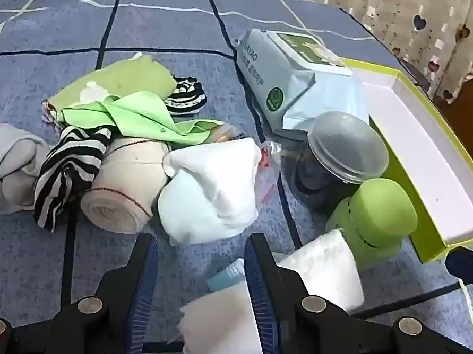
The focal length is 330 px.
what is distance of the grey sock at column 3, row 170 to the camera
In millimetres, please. 187
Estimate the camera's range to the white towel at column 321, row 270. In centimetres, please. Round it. 15
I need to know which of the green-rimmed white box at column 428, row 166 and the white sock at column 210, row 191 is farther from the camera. green-rimmed white box
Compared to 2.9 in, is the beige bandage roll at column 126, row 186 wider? No
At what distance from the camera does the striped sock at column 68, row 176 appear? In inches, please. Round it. 7
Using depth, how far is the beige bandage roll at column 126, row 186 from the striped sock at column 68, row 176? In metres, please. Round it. 0.04
